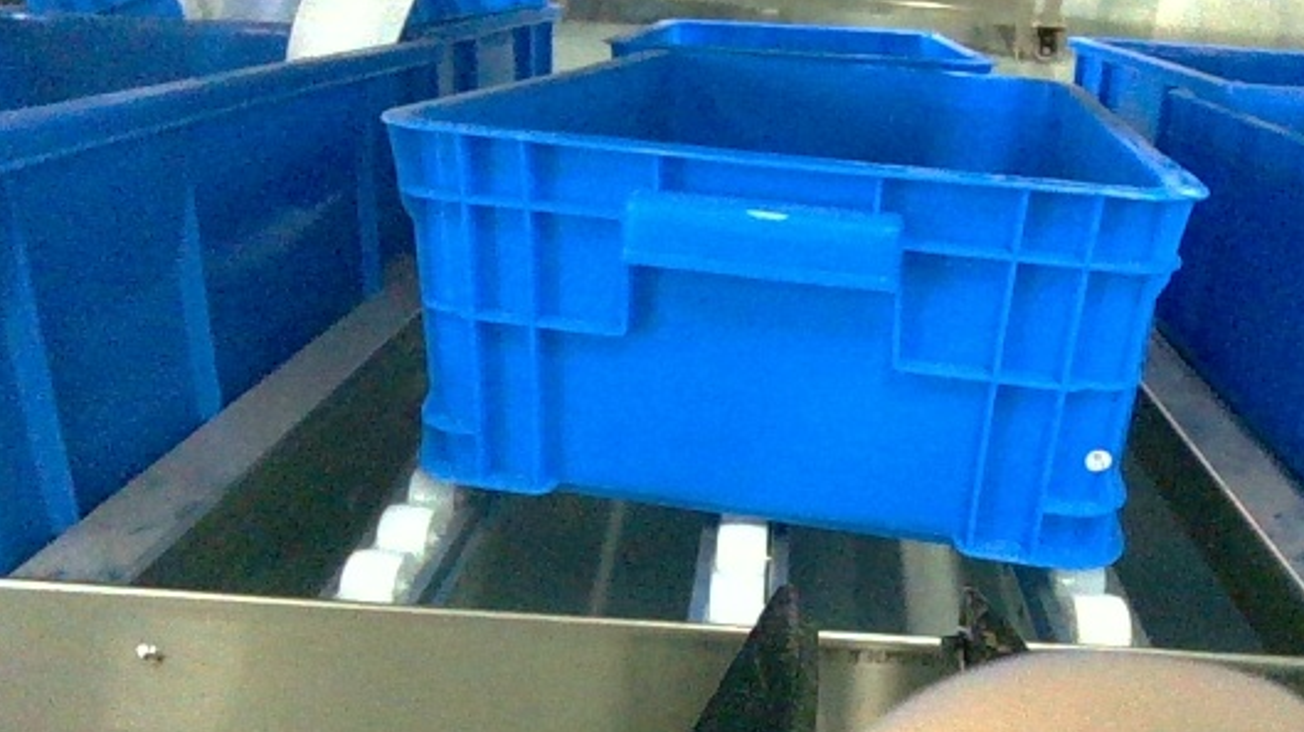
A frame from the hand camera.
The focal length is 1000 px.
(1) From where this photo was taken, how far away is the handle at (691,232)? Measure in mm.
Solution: ~364 millimetres
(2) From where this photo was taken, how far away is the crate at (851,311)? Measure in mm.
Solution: ~385 millimetres
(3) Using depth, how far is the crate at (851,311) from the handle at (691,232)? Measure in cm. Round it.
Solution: ~7 centimetres
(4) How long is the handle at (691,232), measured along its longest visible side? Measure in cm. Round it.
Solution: ~10 centimetres
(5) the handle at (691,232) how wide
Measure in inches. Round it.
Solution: ~1 inch
